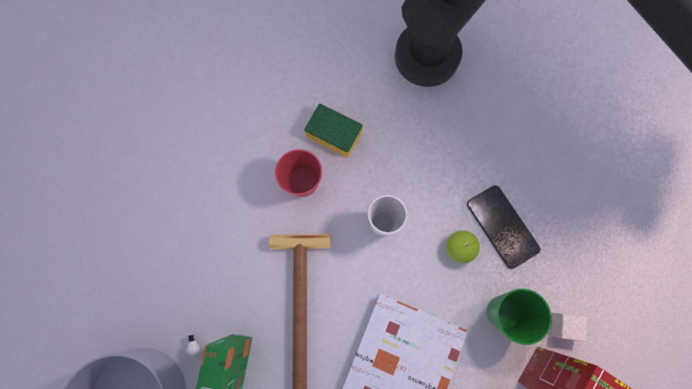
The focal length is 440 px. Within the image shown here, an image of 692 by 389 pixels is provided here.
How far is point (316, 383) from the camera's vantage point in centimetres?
77.5

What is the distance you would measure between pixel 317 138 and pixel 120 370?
0.545 m

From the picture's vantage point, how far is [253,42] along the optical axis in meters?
0.911

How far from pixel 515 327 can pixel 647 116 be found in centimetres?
49.9

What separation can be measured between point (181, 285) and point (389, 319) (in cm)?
38.6

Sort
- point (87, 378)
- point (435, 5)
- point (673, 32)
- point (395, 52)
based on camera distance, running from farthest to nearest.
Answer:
point (395, 52) → point (87, 378) → point (435, 5) → point (673, 32)

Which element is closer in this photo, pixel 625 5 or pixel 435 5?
pixel 435 5

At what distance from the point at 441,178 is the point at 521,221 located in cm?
16.8

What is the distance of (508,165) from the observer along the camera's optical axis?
85.4 cm

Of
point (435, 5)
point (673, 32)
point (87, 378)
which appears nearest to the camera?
point (673, 32)

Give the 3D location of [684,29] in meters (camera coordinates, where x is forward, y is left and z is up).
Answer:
(0.401, -0.308, 0.150)

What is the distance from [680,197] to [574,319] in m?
0.334

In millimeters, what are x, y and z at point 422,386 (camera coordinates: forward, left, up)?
(748, -129, -326)

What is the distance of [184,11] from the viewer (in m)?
0.927

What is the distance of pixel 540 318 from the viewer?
72.8cm

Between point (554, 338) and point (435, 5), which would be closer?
point (435, 5)

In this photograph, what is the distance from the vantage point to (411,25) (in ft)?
2.443

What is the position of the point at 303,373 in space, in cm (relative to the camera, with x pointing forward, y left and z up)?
(75.8, 7.2, -30.8)

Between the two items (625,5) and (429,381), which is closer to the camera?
(429,381)

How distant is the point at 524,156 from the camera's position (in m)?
0.857

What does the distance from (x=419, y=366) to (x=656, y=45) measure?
2.632ft

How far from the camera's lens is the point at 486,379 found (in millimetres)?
775

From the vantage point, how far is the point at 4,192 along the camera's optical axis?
85.0cm
